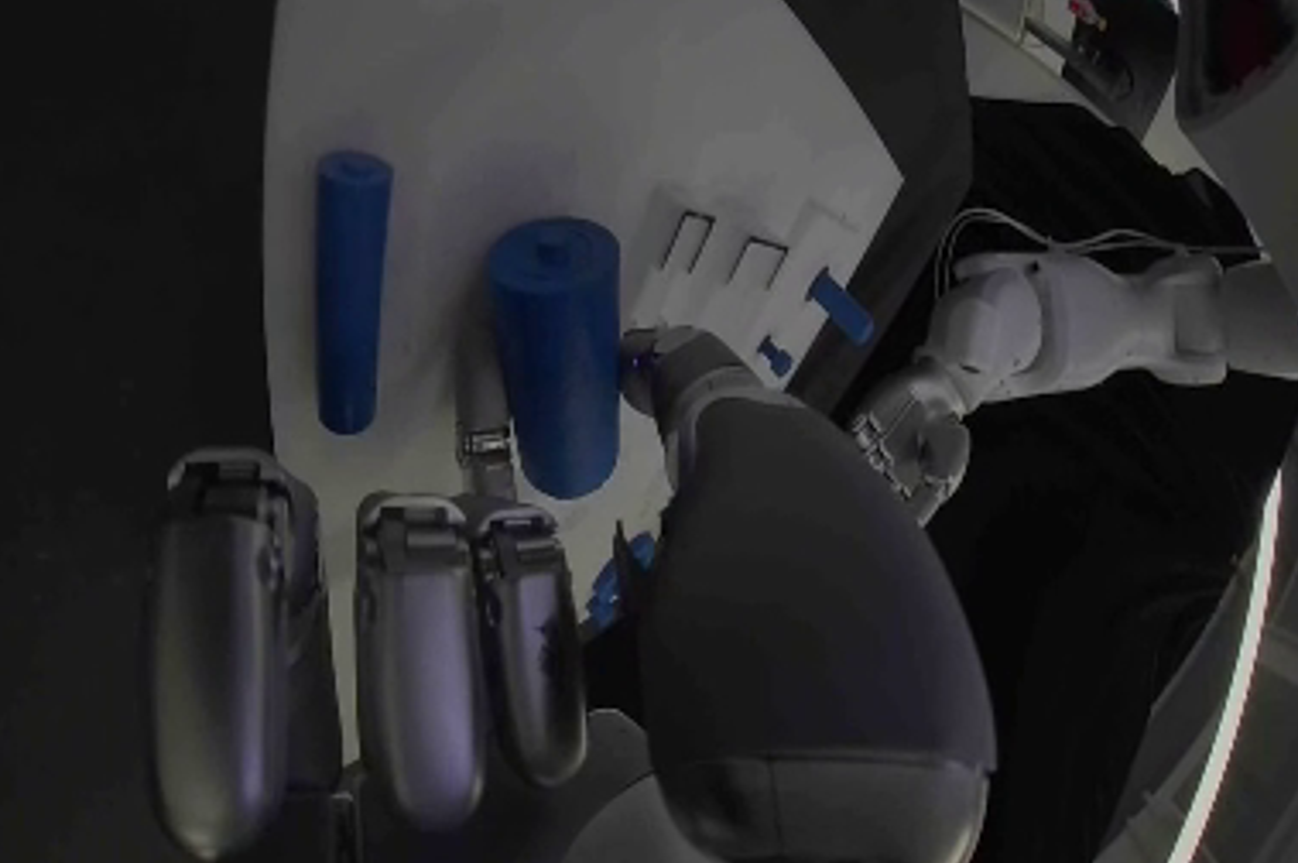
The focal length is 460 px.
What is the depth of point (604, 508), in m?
0.27
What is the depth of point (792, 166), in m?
0.18
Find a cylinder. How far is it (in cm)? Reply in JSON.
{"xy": [351, 190], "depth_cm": 6.9}
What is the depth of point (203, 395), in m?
0.09
